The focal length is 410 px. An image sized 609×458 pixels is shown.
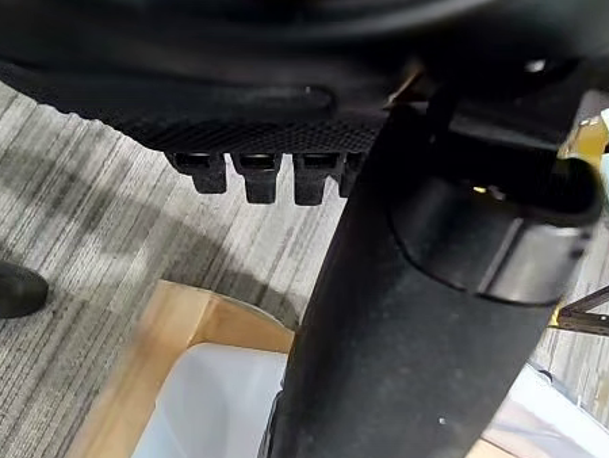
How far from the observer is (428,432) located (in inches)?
2.87

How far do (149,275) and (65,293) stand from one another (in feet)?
0.33

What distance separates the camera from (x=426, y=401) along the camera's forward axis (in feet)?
0.23

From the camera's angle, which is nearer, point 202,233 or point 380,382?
point 380,382

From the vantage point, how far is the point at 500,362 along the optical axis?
0.218ft

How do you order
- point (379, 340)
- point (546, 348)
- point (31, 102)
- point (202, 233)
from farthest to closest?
point (546, 348), point (202, 233), point (31, 102), point (379, 340)

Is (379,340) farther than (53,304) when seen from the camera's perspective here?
No

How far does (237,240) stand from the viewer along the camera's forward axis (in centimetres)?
62.5

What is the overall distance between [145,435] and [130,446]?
0.04 metres

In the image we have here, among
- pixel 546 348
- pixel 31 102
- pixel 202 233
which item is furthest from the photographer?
pixel 546 348

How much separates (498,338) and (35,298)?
54.6cm

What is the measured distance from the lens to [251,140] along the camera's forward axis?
8.8cm

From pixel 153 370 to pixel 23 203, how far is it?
0.26 metres

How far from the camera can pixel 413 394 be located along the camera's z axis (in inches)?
2.71

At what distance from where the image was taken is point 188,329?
41.9 centimetres

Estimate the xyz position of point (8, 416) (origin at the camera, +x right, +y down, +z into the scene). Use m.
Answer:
(-0.350, 0.222, 0.476)

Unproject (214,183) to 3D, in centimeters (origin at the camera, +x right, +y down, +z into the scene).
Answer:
(-3.6, -1.8, 16.5)

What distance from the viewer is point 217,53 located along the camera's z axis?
0.172 ft

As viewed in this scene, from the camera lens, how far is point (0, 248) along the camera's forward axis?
0.47m

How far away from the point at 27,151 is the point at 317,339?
0.55 meters

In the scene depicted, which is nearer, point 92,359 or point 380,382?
point 380,382

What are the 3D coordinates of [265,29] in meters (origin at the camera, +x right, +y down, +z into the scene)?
(-0.005, -0.024, 0.050)

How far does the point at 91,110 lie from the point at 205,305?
0.38 m
